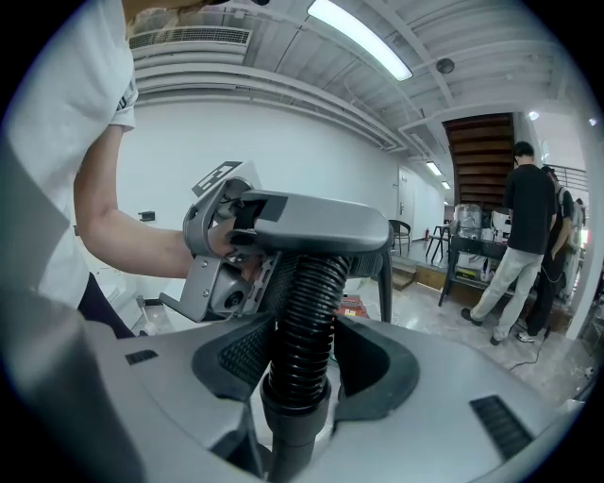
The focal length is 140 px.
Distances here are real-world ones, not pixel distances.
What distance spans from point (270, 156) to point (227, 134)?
1.946 ft

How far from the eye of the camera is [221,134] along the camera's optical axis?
1309 mm

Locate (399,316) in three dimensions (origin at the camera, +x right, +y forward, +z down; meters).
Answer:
(1.020, 1.249, 0.786)

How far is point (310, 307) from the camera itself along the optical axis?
0.281 ft

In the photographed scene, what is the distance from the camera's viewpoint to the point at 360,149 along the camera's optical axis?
2294 mm

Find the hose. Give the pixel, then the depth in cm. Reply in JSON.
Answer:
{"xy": [305, 320], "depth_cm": 8.4}

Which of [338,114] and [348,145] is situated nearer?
[338,114]

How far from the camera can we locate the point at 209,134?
124.4 cm

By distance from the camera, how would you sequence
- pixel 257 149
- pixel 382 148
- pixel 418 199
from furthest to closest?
pixel 418 199, pixel 382 148, pixel 257 149

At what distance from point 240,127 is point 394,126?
2.702 meters

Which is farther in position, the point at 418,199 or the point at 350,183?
the point at 418,199

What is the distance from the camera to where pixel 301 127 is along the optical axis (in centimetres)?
174.0

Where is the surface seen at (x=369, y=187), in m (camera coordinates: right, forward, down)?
(1.279, 2.532, -1.083)

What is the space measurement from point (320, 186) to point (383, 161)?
6.245ft

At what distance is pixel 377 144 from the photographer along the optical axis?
251.3 cm

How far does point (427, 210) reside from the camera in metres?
4.244

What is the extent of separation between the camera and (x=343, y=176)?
86.44 inches

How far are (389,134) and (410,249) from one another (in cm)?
271.8
